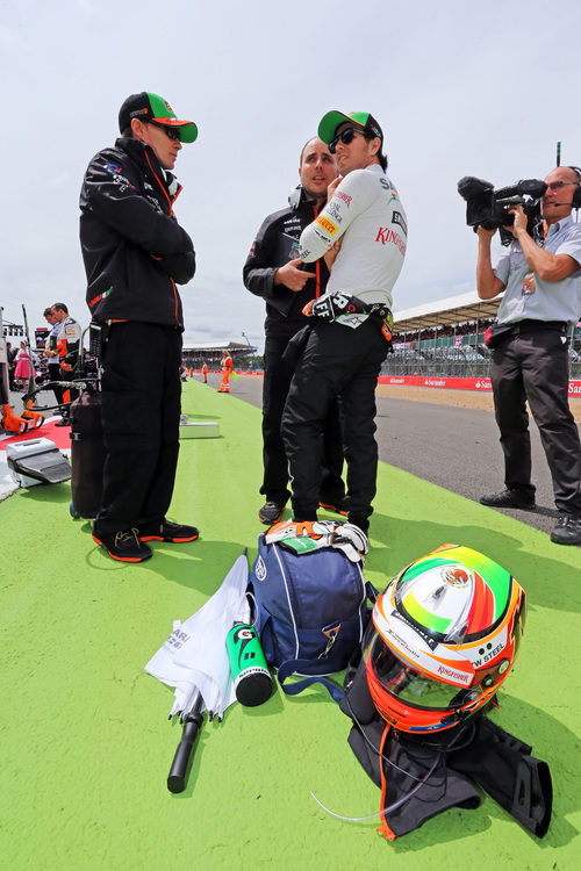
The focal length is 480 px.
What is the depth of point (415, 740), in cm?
105.1
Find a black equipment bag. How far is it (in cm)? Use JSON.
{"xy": [86, 454], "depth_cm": 201.1}
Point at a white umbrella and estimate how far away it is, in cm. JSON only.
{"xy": [205, 648], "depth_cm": 130.3}
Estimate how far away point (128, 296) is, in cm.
178.5
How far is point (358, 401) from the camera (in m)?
1.872
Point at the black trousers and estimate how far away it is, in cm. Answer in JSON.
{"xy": [140, 424], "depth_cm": 183.7}
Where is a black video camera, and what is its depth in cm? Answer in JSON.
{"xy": [501, 203], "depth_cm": 227.8}
